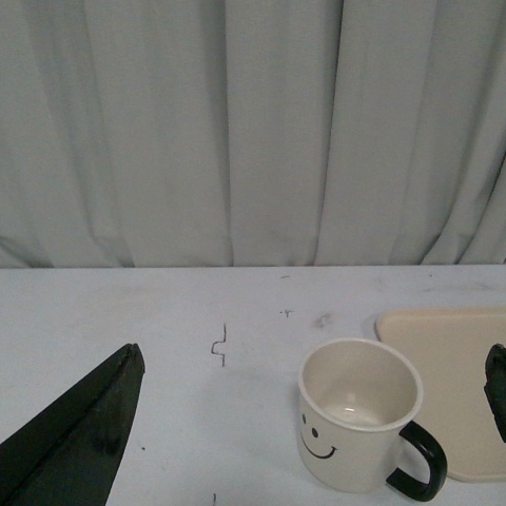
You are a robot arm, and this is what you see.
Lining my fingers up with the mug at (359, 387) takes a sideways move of 0.078 metres right.
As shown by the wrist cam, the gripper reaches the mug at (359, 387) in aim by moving down.
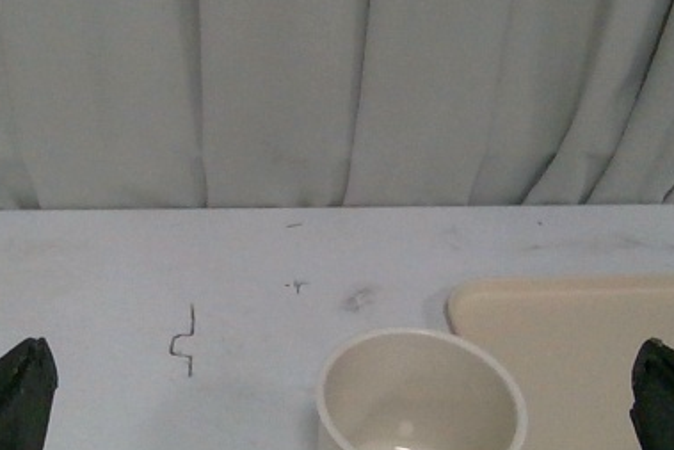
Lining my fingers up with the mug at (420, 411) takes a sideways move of 0.078 metres right.
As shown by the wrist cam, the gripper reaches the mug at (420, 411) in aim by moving down.
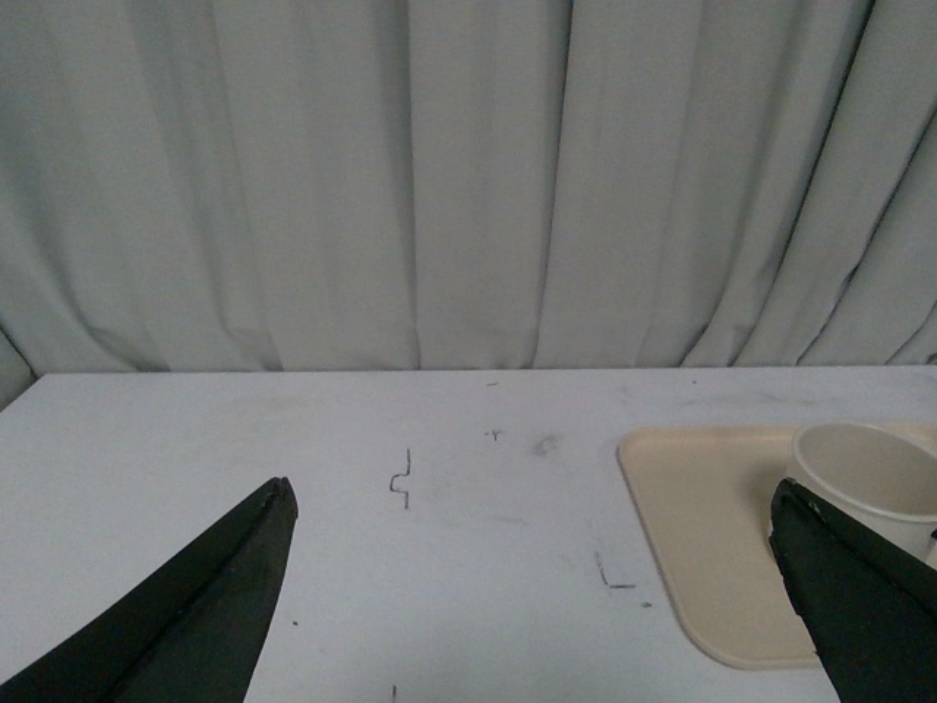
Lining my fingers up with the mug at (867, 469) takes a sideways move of 0.270 metres right.
